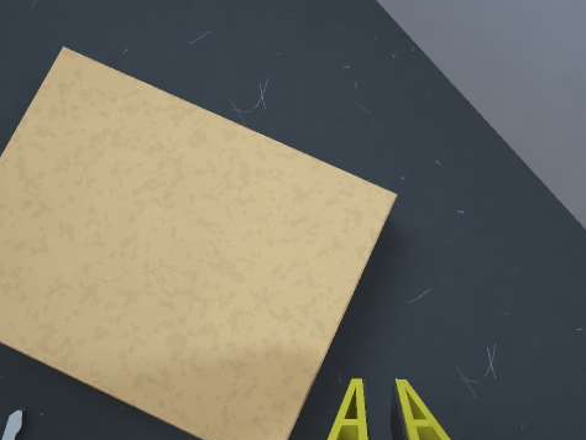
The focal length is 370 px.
> depth of the box at (162, 256)
0.142 metres
> How far from the box at (162, 256) is the spot at pixel (576, 16)?
0.344 metres
> Let me know the depth of the spot at pixel (12, 336).
0.140 metres
> How far is the spot at pixel (47, 378) from where the picture was taken?
0.167 metres
